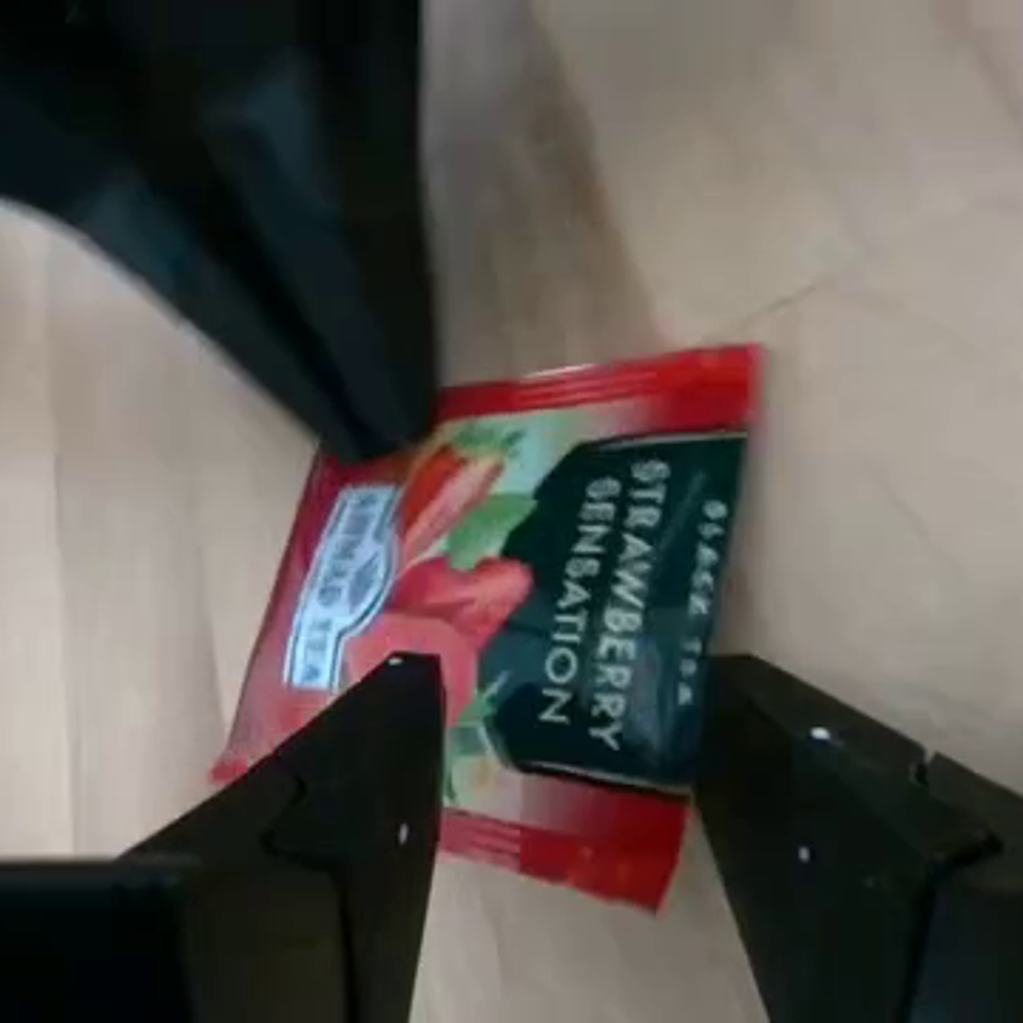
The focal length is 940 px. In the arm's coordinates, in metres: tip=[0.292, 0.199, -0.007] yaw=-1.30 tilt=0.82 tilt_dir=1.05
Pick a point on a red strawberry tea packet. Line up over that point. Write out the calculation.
Red strawberry tea packet: pixel (510, 552)
Where the gripper would land: (566, 676)
Offset right in the image ≈ -0.007 m
Offset up in the image ≈ 0.015 m
Image right, in the arm's axes = (cos(yaw), sin(yaw)) = (cos(-1.30), sin(-1.30)) = (0.267, -0.964)
Image up, in the arm's axes = (-sin(yaw), cos(yaw)) = (0.964, 0.267)
Move = offset right × image right + offset up × image up = -0.007 × (0.267, -0.964) + 0.015 × (0.964, 0.267) = (0.013, 0.011) m
Target = tip + move = (0.292, 0.199) + (0.013, 0.011) = (0.305, 0.210) m
Distance to move = √(0.013² + 0.011²) = 0.017 m
Lined up before the move (within 0.02 m)? 0.017 < 0.02, so yes
